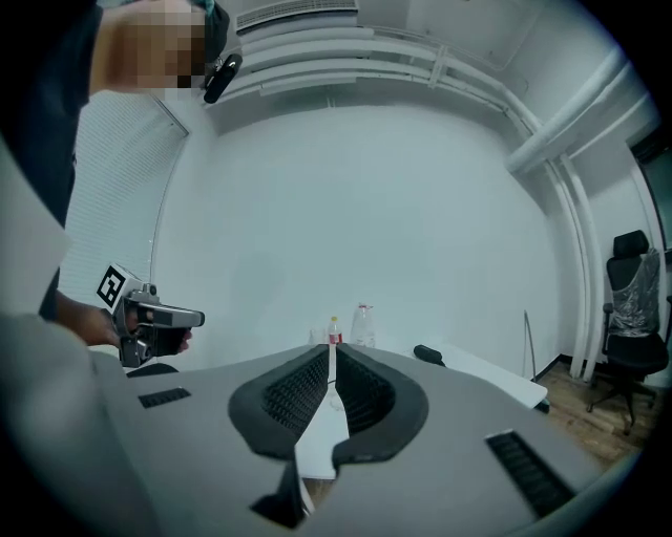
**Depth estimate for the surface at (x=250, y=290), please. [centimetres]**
83.7 centimetres

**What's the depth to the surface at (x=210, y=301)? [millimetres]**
833 millimetres

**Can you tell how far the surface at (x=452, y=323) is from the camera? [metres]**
0.765 metres

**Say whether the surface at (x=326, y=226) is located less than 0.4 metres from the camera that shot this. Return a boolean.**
false

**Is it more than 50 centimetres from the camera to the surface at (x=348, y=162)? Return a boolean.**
true

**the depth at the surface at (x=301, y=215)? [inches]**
35.2 inches

